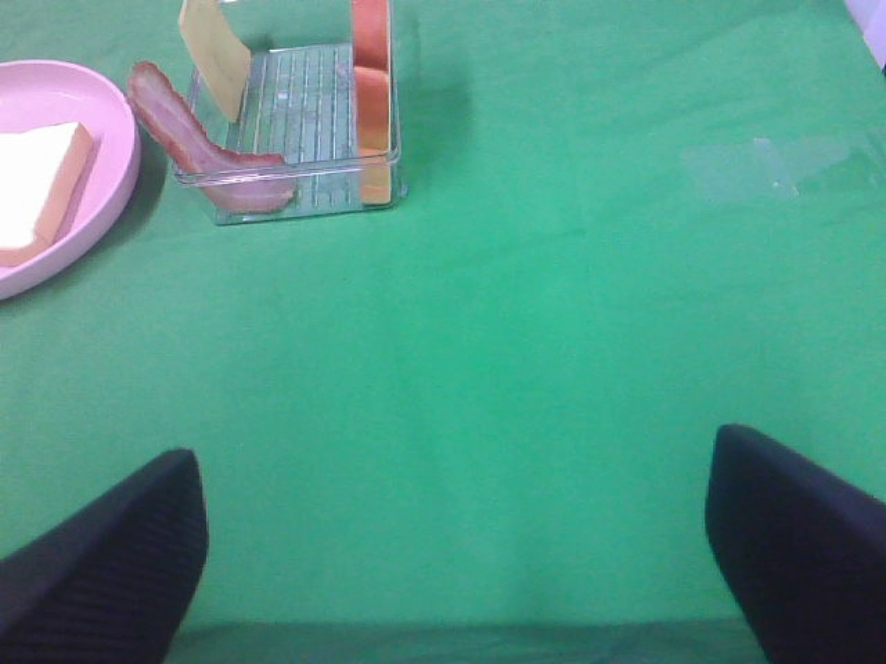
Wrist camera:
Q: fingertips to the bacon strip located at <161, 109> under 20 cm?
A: No.
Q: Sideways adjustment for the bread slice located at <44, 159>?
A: 244 mm left.
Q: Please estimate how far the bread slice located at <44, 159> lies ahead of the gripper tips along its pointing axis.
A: 350 mm.
